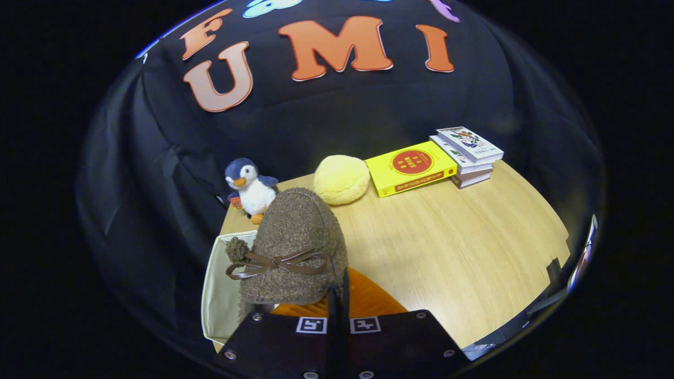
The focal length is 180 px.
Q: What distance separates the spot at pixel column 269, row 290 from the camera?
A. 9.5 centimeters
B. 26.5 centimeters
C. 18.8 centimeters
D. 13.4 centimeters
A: A
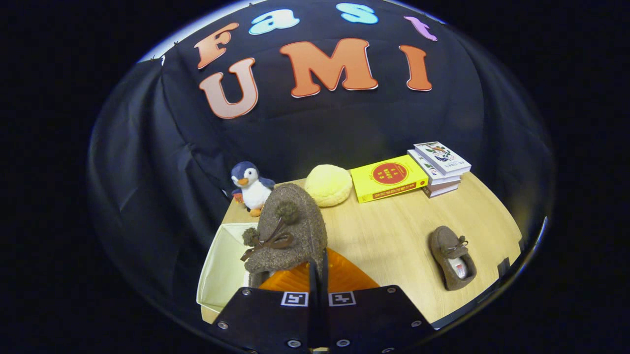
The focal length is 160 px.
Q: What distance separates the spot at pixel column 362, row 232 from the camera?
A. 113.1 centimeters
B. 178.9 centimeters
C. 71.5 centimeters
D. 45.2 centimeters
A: D
